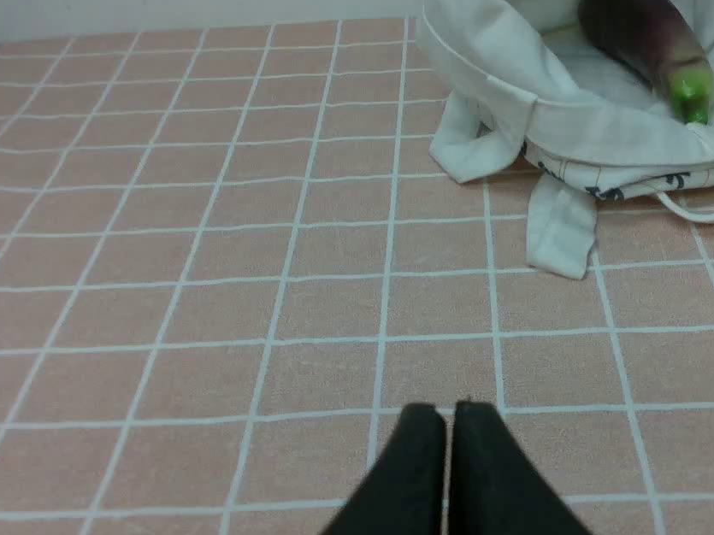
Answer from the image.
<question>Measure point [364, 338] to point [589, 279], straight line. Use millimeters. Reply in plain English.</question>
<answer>The distance separating point [364, 338] and point [589, 279] is roughly 101 millimeters.</answer>
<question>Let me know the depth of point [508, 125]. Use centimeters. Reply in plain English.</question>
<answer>Point [508, 125] appears at a camera distance of 32.2 centimeters.</answer>
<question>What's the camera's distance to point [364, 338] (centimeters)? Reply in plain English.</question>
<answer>Point [364, 338] lies at roughly 31.4 centimeters from the camera.</answer>
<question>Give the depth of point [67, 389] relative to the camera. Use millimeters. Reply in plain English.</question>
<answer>From the viewpoint of this photo, point [67, 389] is 313 millimeters away.</answer>
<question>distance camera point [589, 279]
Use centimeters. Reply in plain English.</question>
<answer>Seen from the camera, point [589, 279] lies at a depth of 32.5 centimeters.</answer>
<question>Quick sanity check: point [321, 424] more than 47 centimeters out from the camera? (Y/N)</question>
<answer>N</answer>
